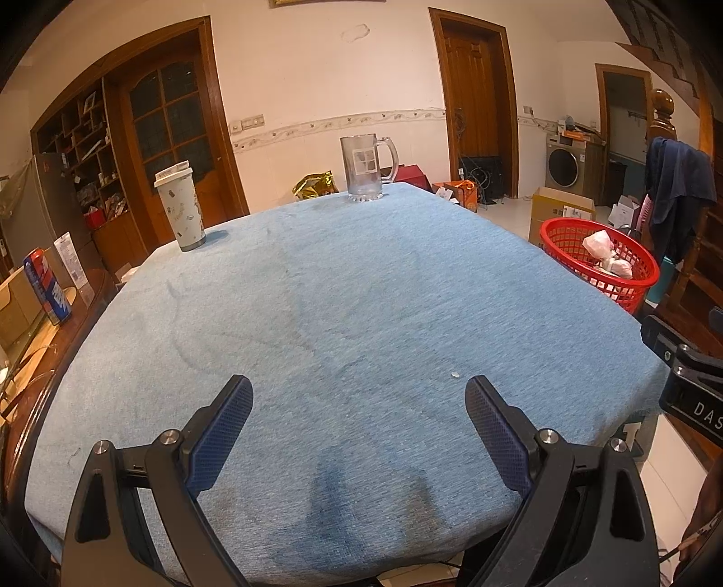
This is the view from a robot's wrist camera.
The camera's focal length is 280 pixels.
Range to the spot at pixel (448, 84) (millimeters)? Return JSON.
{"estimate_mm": 1897}
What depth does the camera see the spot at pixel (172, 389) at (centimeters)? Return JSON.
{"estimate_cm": 20}
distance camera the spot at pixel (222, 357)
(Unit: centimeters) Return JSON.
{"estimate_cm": 23}
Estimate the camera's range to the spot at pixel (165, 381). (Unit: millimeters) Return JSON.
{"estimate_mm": 210}
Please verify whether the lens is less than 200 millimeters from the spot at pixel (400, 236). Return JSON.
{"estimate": false}
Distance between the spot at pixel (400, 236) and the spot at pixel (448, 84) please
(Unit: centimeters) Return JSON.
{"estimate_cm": 254}
